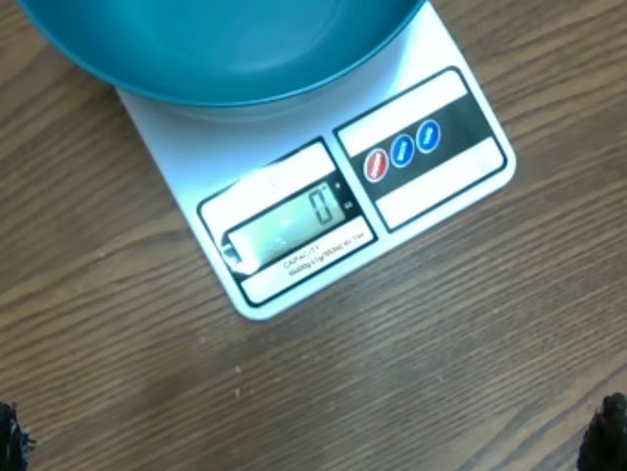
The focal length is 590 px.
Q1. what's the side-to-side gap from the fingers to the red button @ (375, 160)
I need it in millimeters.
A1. 30mm right

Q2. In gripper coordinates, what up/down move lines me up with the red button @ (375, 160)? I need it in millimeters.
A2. 21mm down

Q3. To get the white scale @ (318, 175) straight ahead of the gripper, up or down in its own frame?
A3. Down

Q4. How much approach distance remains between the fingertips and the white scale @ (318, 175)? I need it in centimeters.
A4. 18.7cm

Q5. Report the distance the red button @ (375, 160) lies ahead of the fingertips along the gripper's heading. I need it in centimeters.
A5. 19.2cm

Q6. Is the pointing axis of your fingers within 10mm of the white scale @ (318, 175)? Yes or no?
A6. No

